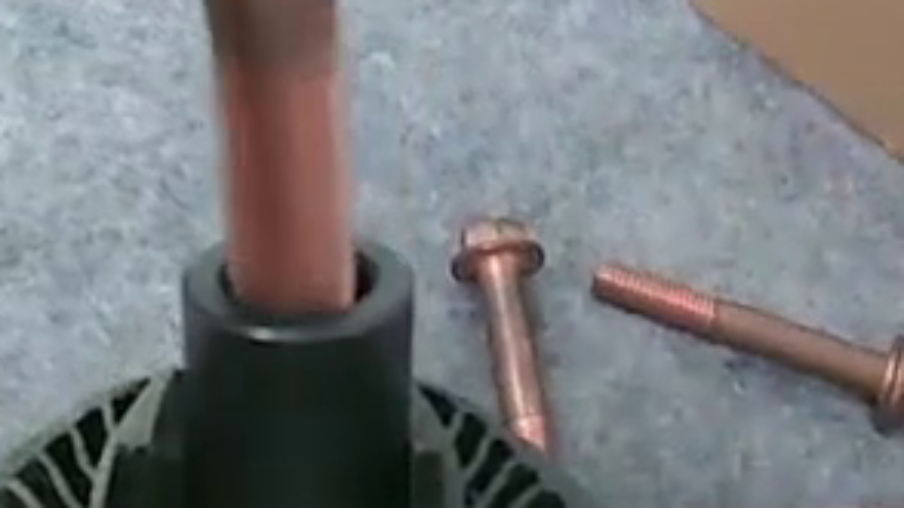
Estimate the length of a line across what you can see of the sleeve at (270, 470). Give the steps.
Physical size ≈ 2.0 cm
Edges: (181, 469), (411, 474)
Size in pixels = √((411 − 181)² + (474 − 469)²) = 230 px
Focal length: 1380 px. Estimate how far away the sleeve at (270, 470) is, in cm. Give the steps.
Distance = focal length × physical size ÷ size in pixels = 1380 × 2.0 ÷ 230 = 12.0 cm
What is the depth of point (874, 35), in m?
0.328
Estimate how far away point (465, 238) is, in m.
0.301
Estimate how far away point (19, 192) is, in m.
0.311
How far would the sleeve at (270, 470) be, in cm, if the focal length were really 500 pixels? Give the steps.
Distance = focal length × physical size ÷ size in pixels = 500 × 2.0 ÷ 230 = 4.3 cm
